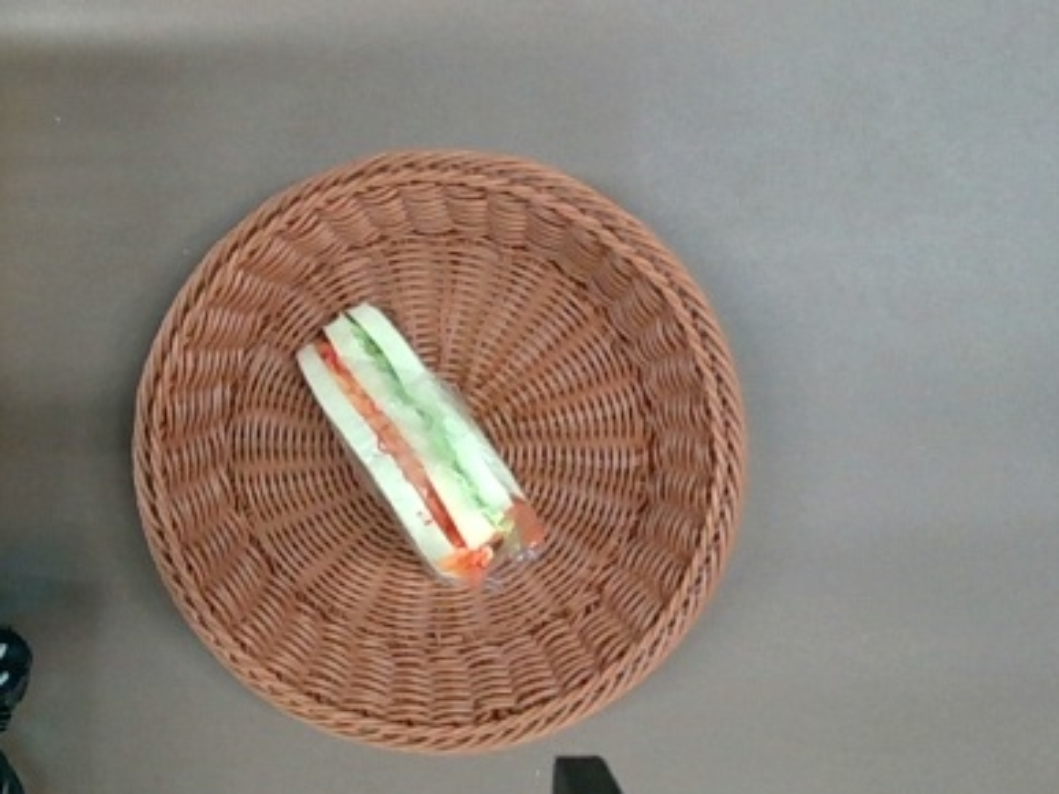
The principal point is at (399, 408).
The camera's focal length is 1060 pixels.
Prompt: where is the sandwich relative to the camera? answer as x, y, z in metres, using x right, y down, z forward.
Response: (0.009, 0.015, 0.465)

